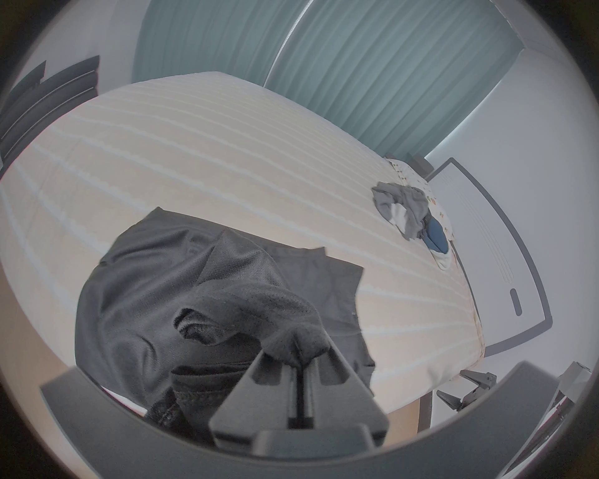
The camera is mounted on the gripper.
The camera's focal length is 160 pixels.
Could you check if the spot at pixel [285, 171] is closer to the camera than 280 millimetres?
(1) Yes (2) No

(2)

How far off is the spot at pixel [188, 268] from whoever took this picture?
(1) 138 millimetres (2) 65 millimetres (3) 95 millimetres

(1)

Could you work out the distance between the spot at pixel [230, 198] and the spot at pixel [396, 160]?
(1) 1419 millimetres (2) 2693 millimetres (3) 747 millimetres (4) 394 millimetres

(1)

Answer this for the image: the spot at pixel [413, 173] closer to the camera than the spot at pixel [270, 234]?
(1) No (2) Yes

(1)

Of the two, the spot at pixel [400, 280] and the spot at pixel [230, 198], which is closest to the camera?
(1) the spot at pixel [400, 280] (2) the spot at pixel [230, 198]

(2)

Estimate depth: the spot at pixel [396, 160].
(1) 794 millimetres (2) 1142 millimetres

(2)

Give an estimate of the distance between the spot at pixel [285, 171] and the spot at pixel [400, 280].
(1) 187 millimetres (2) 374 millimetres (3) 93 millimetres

(2)

